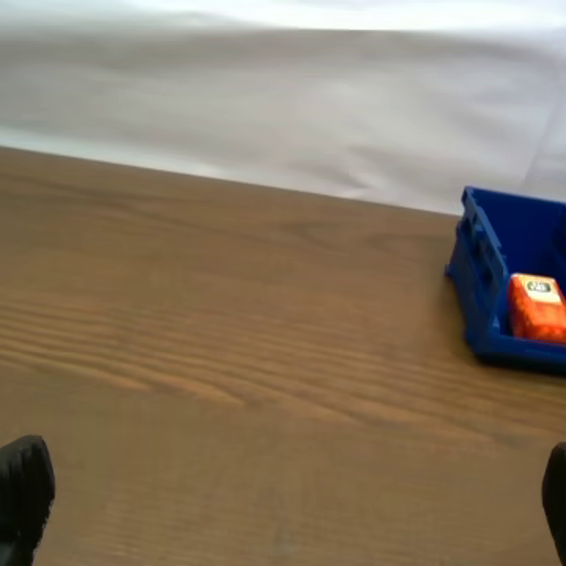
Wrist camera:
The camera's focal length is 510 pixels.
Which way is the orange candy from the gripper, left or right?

right

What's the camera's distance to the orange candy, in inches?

14.5 inches

